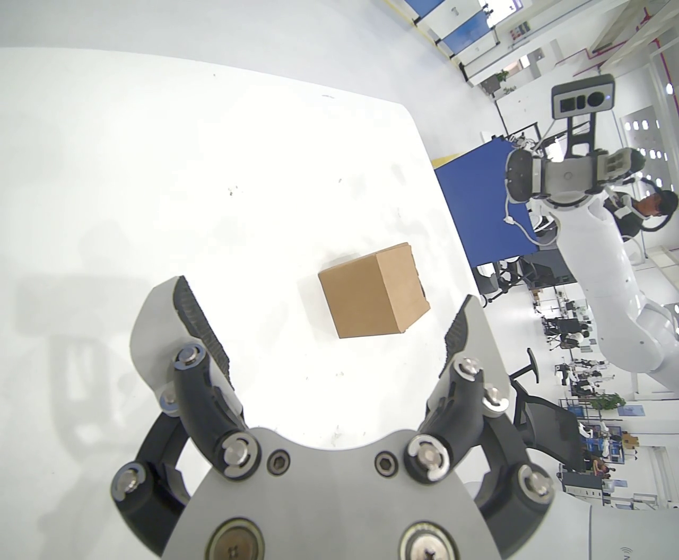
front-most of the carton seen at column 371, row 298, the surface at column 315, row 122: the carton seen at column 371, row 298
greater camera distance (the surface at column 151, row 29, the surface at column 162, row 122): the surface at column 151, row 29
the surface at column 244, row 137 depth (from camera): 26 cm
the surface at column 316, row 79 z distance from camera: 168 cm
